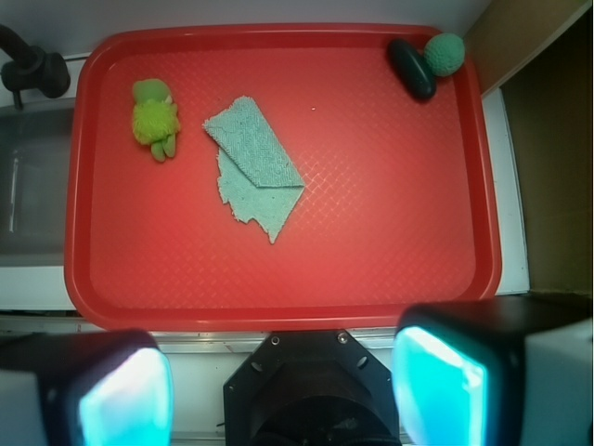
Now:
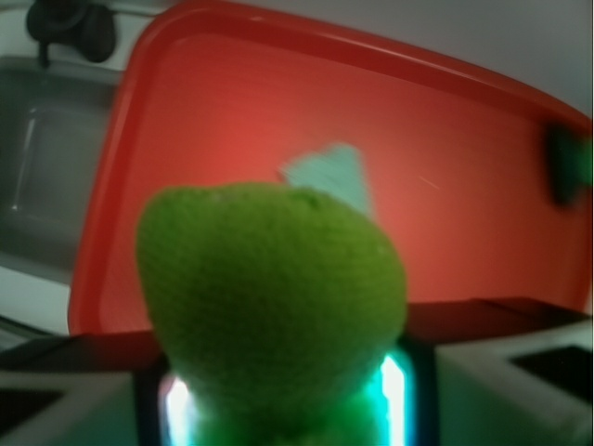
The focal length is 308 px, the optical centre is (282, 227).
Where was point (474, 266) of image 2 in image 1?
[374, 159]
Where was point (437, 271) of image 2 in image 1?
[346, 170]
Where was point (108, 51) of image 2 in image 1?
[64, 86]
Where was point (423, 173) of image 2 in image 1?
[310, 103]
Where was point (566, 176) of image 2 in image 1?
[421, 70]
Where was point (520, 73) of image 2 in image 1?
[359, 14]
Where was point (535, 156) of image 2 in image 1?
[394, 67]
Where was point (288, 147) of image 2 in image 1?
[205, 112]
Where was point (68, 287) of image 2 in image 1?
[62, 267]
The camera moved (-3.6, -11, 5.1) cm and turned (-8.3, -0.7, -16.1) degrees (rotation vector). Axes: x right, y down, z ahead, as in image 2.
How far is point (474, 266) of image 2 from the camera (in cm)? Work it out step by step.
In image 1: (374, 159)
Lens distortion: too large to triangulate
Depth: about 23.1 cm
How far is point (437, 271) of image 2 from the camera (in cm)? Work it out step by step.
In image 1: (346, 170)
Lens distortion: small
With the camera's turn undone = (346, 170) rotated by (8.3, 0.7, 16.1) degrees = (372, 144)
Disparity in y = 144 - 271 = -127 px
Pixels from centre = 144 - 227 = -83 px
Depth = (focal length * move down - pixels from centre * move ahead) / disparity = (308 * (-11) - (-83) * 5.1) / (-127) = (-3388 - (-423.3)) / (-127) = -2964.7 / (-127) = 23.3 cm
